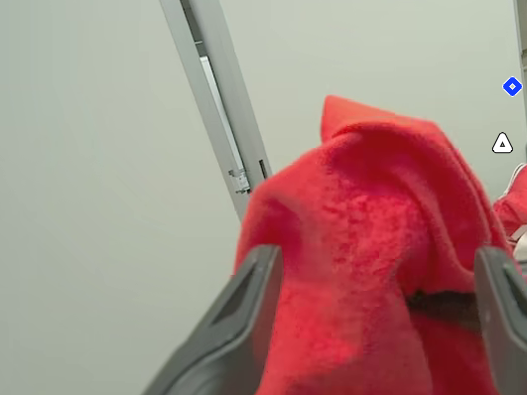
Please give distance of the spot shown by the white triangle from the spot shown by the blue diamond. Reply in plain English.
The direct distance between the spot shown by the white triangle and the spot shown by the blue diamond works out to 6.2 inches.

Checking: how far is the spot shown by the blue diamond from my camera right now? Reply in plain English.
The estimated depth of the spot shown by the blue diamond from the camera is 49.3 inches.

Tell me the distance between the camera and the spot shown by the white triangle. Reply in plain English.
The estimated depth of the spot shown by the white triangle from the camera is 48.8 inches.

